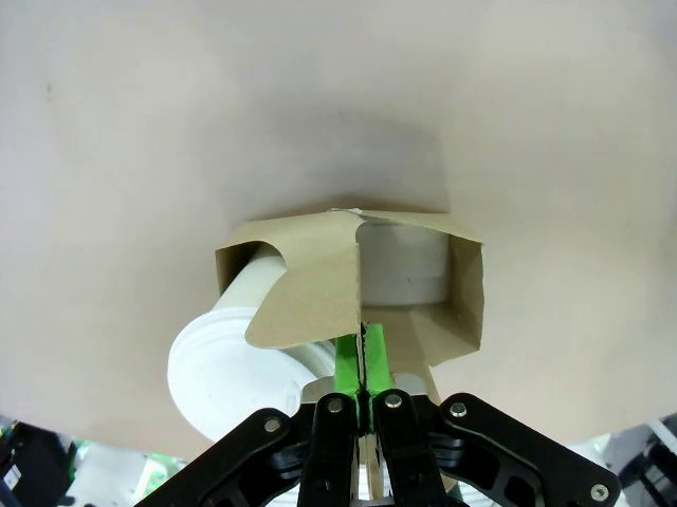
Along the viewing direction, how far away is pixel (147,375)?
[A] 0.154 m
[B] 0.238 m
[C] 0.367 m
[C]
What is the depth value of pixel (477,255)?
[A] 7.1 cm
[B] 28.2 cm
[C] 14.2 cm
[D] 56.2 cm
[B]
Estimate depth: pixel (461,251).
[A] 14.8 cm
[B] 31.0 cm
[B]
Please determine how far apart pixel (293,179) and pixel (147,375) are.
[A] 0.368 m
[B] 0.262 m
[B]
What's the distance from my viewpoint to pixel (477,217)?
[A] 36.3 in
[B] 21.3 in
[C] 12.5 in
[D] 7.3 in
[C]
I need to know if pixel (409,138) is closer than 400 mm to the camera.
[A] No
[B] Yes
[B]
